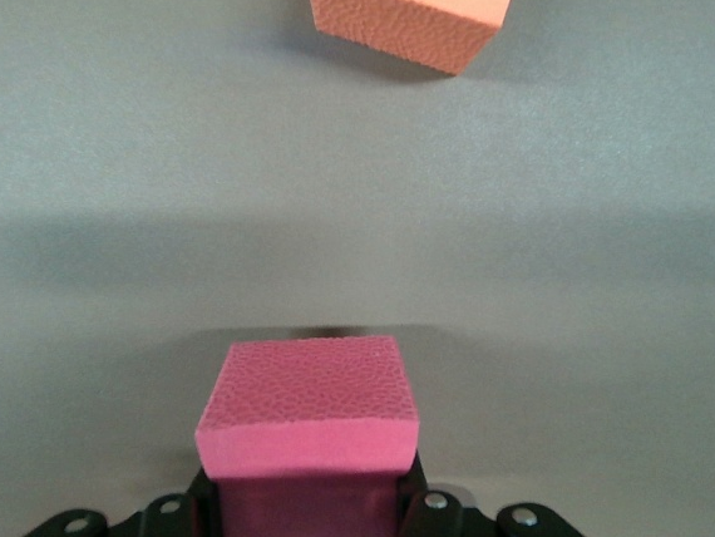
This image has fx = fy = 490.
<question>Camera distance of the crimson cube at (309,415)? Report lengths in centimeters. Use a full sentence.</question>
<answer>The crimson cube at (309,415) appears at a camera distance of 12.2 centimeters.</answer>
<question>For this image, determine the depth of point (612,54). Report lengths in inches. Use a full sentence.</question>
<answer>Point (612,54) has a depth from the camera of 7.8 inches.</answer>
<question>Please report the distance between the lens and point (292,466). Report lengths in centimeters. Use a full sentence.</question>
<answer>Measured from the camera, point (292,466) is 12.2 centimeters away.</answer>
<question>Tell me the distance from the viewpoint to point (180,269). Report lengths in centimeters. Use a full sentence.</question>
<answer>From where the picture was taken, point (180,269) is about 21.1 centimeters away.</answer>
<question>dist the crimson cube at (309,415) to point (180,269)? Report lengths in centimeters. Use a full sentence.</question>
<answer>distance from the crimson cube at (309,415) to point (180,269) is roughly 11.7 centimeters</answer>
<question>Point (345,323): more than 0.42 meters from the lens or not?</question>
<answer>Nope.</answer>
